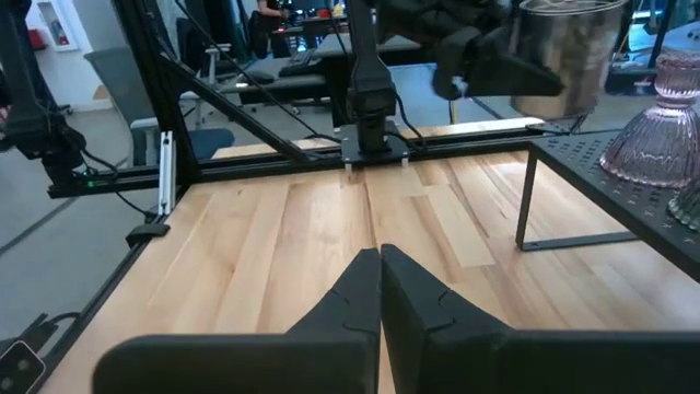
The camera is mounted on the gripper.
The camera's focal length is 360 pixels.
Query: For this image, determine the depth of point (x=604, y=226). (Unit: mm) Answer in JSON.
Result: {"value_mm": 455}
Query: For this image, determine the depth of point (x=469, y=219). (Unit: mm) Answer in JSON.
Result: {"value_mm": 500}
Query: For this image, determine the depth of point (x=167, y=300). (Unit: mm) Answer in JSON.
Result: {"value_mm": 415}
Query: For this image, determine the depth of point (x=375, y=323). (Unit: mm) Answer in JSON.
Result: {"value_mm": 62}
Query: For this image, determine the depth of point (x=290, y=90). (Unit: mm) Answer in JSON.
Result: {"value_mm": 1150}
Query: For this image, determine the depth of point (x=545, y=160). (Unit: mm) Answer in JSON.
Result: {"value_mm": 354}
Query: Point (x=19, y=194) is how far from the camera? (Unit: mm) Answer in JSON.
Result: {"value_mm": 2935}
